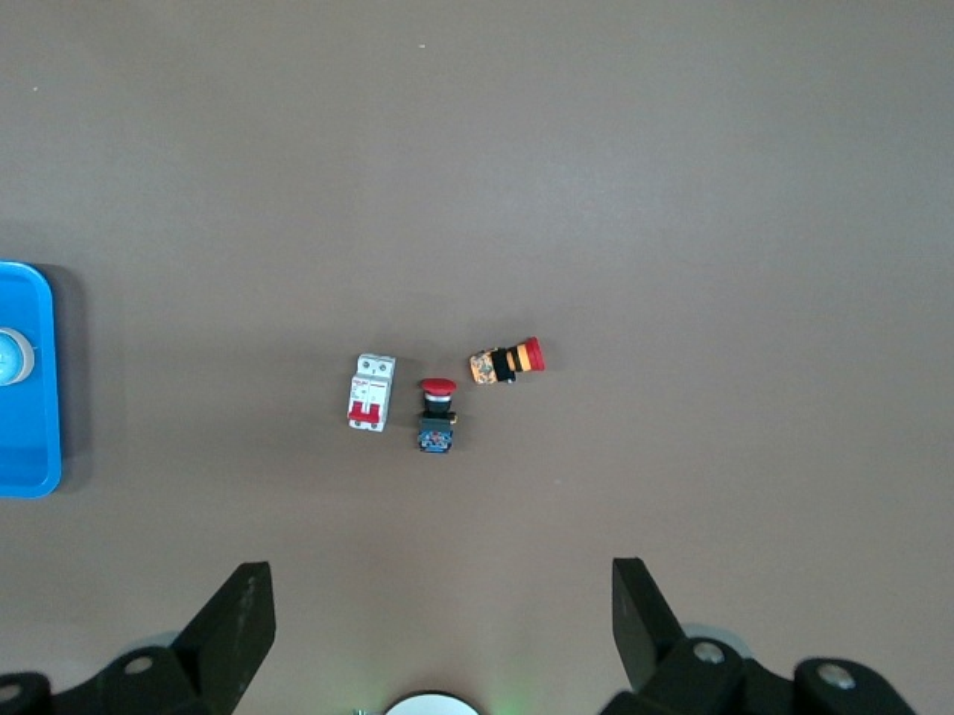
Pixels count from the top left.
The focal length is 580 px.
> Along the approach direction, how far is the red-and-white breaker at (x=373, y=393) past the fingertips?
423 millimetres.
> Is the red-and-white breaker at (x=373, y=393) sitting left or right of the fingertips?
Left.
